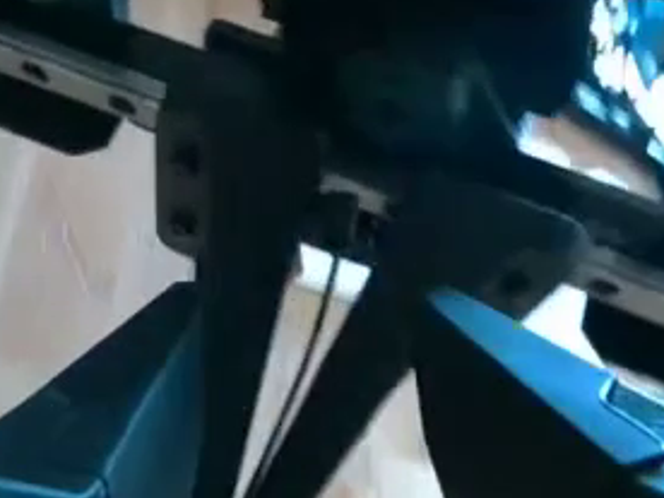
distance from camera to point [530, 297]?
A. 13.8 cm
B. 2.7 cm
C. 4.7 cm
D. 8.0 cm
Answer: A.
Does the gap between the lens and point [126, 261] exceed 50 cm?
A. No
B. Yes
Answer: A.
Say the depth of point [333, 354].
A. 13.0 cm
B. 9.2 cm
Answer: A.
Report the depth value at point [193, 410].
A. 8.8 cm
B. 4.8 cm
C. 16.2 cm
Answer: A.
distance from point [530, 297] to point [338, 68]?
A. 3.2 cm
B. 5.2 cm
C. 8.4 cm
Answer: B.
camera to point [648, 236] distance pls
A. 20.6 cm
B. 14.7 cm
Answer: B.
